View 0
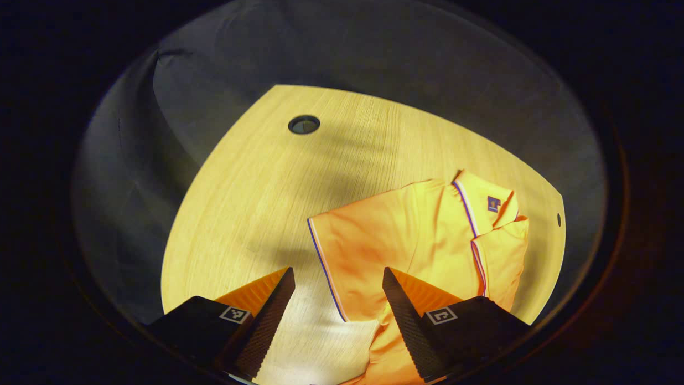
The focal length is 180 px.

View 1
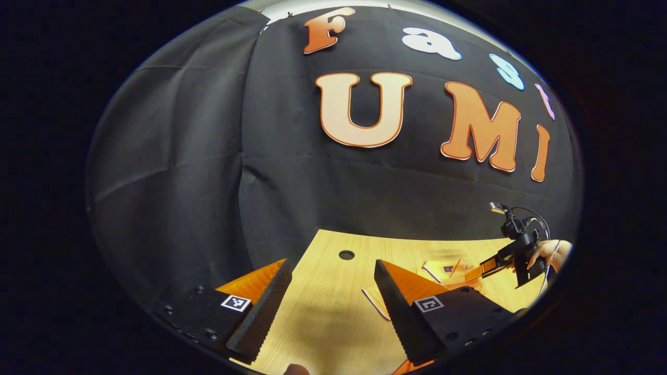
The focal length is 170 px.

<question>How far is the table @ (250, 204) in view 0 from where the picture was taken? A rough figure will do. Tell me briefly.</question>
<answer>Depth: 213 mm.</answer>
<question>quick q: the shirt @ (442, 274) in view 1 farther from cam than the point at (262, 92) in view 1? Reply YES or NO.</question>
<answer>NO</answer>
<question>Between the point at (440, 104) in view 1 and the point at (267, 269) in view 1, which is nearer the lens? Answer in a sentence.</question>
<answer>The point at (267, 269) in view 1 is nearer.</answer>
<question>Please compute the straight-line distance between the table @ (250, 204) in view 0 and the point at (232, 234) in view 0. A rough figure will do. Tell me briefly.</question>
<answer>Looks like 52 mm.</answer>
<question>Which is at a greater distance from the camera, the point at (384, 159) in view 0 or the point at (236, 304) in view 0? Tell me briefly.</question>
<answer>Farther: the point at (384, 159) in view 0</answer>
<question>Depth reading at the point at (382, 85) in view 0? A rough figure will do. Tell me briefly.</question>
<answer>Estimated at 281 mm.</answer>
